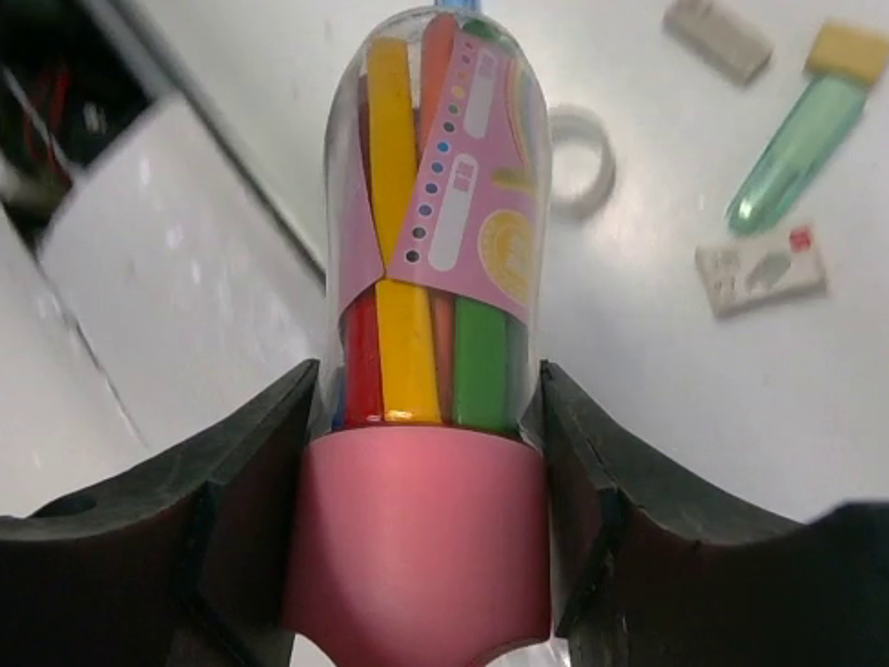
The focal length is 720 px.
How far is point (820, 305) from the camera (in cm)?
33.7
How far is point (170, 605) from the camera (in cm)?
6.7
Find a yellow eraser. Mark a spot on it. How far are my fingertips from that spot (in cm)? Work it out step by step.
Where the fingertips would meet: pixel (428, 376), depth ≈ 14.9 cm
Yellow eraser: pixel (848, 51), depth ≈ 33.5 cm
Ahead = object depth − fingertip depth = 33.5 − 14.9 = 18.6 cm
Right of the fingertips ≈ 19.1 cm
Down from the fingertips ≈ -12.9 cm
Total distance = √(ahead² + right² + down²) = √(18.6² + 19.1² + (-12.9)²) = 29.6 cm
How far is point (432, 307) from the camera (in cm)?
11.8
